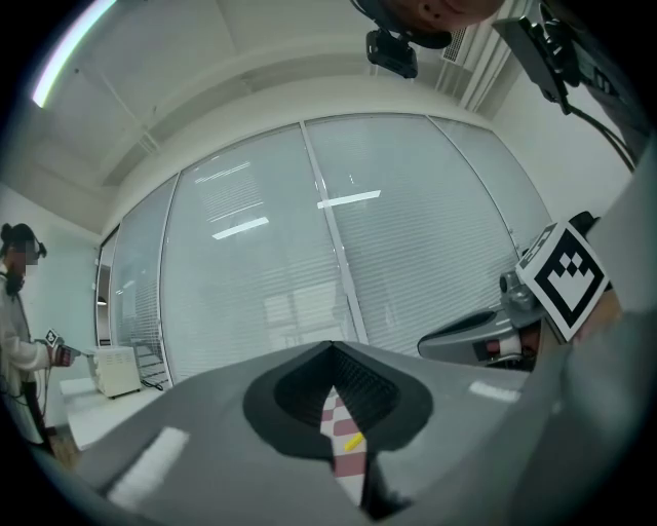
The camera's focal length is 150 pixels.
Q1. I'm checking: point (272, 190) further than 40 cm from the camera? Yes or no?
A1. yes

Q2. Note to self: check how much farther point (422, 249) is from the camera than point (372, 372). Reply in plain English.
A2. Point (422, 249) is more remote from the camera than point (372, 372) by 55.4 cm.

Q3. camera to point (225, 288) distance pls
Reply in plain English.
A3. The range from the camera to point (225, 288) is 60.4 cm.

Q4. Camera distance of point (268, 181)? Reply in plain English.
A4. The camera's distance to point (268, 181) comes out to 73.6 cm.

Q5. I'd like the distance from the camera to point (354, 326). Reply in plain English.
A5. The estimated depth of point (354, 326) from the camera is 55.5 cm.

Q6. Is point (210, 218) at less than 200 cm from the camera? Yes or no?
A6. yes

Q7. Can you estimate how far point (422, 249) is from point (225, 288)? Reply in plain English.
A7. Measured point to point, point (225, 288) and point (422, 249) are 88.8 cm apart.

Q8. Quick check: how far is point (210, 218) from point (272, 190)? Reply in plain English.
A8. Going straight from point (210, 218) to point (272, 190) covers 37.5 cm.

